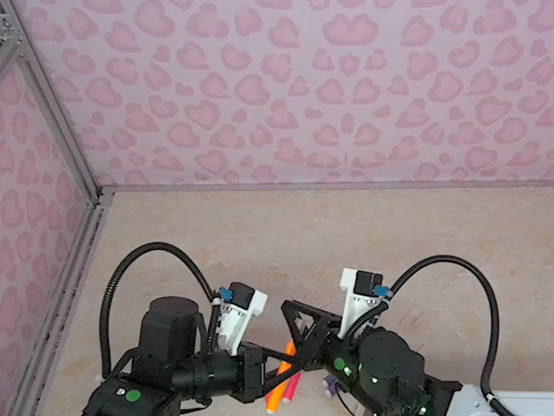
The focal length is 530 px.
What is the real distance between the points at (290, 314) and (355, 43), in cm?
54.3
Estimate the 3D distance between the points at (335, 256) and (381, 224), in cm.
13.3
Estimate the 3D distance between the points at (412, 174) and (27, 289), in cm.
84.6
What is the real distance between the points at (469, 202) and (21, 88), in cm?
94.2
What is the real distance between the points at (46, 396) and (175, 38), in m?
0.683
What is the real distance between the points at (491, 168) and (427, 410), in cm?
76.1
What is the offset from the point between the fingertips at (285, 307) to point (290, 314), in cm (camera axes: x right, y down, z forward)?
0.6, 1.0, -0.2
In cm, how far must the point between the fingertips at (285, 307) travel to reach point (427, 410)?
24.1
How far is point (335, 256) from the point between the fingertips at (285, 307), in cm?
37.2
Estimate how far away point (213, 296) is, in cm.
68.2
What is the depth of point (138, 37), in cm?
98.8
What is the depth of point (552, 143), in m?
1.186
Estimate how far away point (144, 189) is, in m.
1.254
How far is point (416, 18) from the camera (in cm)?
96.7
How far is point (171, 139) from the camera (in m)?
1.167
